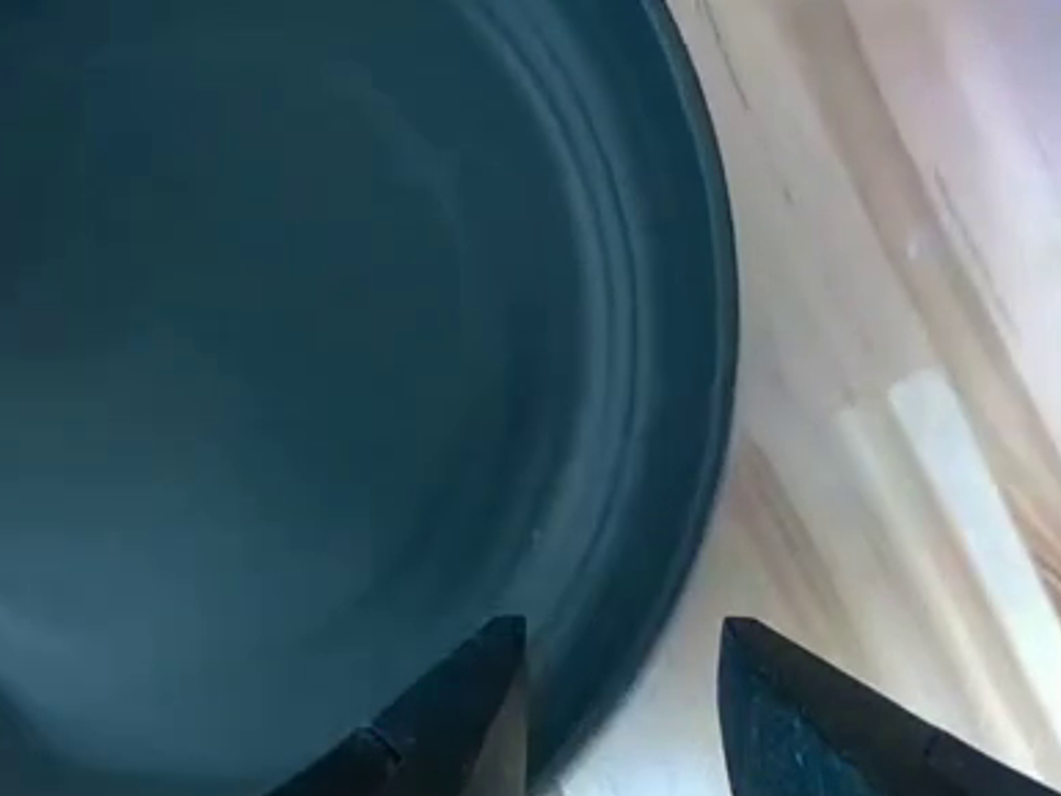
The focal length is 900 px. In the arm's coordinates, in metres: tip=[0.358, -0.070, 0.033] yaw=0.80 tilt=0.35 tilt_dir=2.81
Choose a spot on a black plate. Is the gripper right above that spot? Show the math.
Black plate: pixel (163, 386)
Spot straight below the gripper: (653, 609)
Offset right in the picture ≈ -0.087 m
Offset up in the picture ≈ 0.038 m
Picture right, in the arm's axes = (cos(yaw), sin(yaw)) = (cos(0.80), sin(0.80)) = (0.697, 0.717)
Picture up, in the arm's axes = (-sin(yaw), cos(yaw)) = (-0.717, 0.697)
Move = offset right · picture right + offset up · picture up = -0.087 · (0.697, 0.717) + 0.038 · (-0.717, 0.697) = (-0.088, -0.036) m
New position = tip + move = (0.358, -0.070) + (-0.088, -0.036) = (0.270, -0.106) m
Distance to move = √((-0.088)² + (-0.036)²) = 0.095 m
Lined up (within 0.02 m)? 0.095 ≥ 0.02, so no
